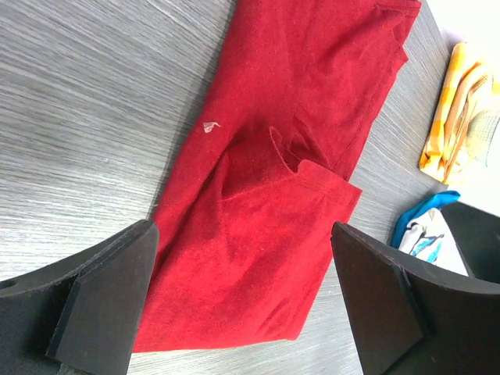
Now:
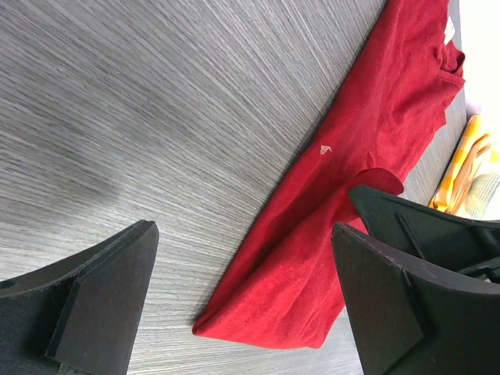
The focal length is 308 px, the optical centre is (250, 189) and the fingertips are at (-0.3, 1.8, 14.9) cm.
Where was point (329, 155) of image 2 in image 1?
[221, 131]
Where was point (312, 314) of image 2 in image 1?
[277, 306]
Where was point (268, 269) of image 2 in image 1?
[174, 259]
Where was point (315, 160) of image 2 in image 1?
[201, 140]
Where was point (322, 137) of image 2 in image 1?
[203, 113]
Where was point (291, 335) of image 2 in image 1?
[247, 331]
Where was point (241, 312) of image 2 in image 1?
[159, 312]
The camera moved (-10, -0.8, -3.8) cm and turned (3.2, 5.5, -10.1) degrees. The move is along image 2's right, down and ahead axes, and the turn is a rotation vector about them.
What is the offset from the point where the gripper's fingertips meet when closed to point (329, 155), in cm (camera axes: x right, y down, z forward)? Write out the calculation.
Match in image 1: (221, 131)
Lens distortion: small
Without the rotation = (221, 131) rotated by (-3.2, -5.5, 10.1) degrees = (201, 141)
Disparity in x = 201 - 329 = -128 px
Pixels from centre = 201 - 250 = -49 px
Depth = (focal length * move right - pixels from centre * move ahead) / disparity = (308 * (-10) - (-49) * (-3.8)) / (-128) = (-3080 - 186.2) / (-128) = -3266.2 / (-128) = 25.5 cm
Right of the camera = (x - centre x) * depth / focal length = (329 - 250) * 25.5 / 308 = 6.5 cm
Down from the camera = (y - centre y) * depth / focal length = (155 - 189) * 25.5 / 308 = -2.8 cm
Offset = (right, down, depth) - fingertips = (6.5, -2.8, 25.5) - (-0.3, 1.8, 14.9) = (6.8, -4.6, 10.6) cm
Would the fingertips close on that exact spot? no
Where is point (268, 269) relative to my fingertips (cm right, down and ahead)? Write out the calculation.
Match in image 1: (174, 259)
Lens distortion: small
Without the rotation = (174, 259) rotated by (-3.2, -5.5, 10.1) degrees = (127, 262)
Disparity in x = 127 - 268 = -141 px
Pixels from centre = 127 - 250 = -123 px
Depth = (focal length * move right - pixels from centre * move ahead) / disparity = (308 * (-10) - (-123) * (-3.8)) / (-141) = (-3080 - 467.4) / (-141) = -3547.4 / (-141) = 25.2 cm
Right of the camera = (x - centre x) * depth / focal length = (268 - 250) * 25.2 / 308 = 1.5 cm
Down from the camera = (y - centre y) * depth / focal length = (269 - 189) * 25.2 / 308 = 6.5 cm
Offset = (right, down, depth) - fingertips = (1.5, 6.5, 25.2) - (-0.3, 1.8, 14.9) = (1.8, 4.7, 10.3) cm
Would the fingertips close on that exact spot? no
